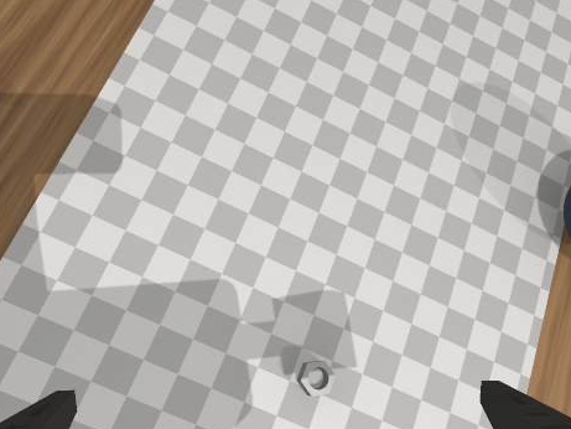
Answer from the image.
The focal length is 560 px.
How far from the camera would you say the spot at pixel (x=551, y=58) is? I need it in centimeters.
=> 31
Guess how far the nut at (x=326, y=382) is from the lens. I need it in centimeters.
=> 23
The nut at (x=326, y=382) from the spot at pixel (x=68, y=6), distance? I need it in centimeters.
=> 20
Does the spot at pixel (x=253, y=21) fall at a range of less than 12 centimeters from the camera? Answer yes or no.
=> No.
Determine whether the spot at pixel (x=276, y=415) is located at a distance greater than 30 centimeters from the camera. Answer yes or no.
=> No.
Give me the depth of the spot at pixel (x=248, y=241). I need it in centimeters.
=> 24
